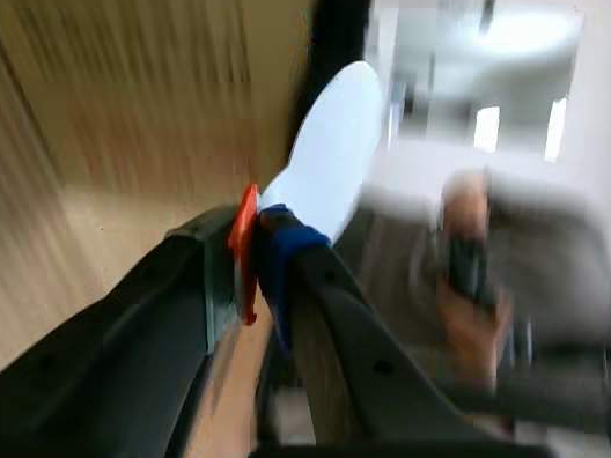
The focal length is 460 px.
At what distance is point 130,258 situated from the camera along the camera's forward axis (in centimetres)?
24.5

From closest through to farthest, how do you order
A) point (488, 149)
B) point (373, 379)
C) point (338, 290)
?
1. point (373, 379)
2. point (338, 290)
3. point (488, 149)

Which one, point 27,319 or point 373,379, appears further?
point 27,319

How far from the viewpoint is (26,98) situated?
152mm

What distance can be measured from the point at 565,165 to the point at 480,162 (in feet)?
1.336

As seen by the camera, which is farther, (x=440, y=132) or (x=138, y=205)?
(x=440, y=132)

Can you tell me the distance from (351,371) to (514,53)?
105.84 inches

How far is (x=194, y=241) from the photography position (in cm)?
9.7

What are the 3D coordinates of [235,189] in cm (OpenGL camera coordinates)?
(-2.5, 1.4, -15.9)

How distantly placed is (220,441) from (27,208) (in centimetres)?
39.2

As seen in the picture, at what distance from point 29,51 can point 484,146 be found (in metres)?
2.562

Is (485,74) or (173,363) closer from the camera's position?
(173,363)

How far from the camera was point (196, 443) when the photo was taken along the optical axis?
0.387 meters

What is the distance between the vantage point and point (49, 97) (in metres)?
0.150

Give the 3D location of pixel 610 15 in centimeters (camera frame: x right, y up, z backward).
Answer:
(146.7, 102.7, -213.3)

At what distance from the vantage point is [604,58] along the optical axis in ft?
7.124

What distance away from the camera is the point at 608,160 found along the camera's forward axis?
224.3 cm

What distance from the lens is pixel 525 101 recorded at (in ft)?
7.854

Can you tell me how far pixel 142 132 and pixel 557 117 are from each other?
2.566 meters

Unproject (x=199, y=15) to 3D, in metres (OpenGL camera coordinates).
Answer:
(-0.029, 0.058, -0.118)

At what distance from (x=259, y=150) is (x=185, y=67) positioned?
0.111ft

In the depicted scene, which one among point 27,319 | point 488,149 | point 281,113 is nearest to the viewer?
point 281,113

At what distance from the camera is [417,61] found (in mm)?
2557
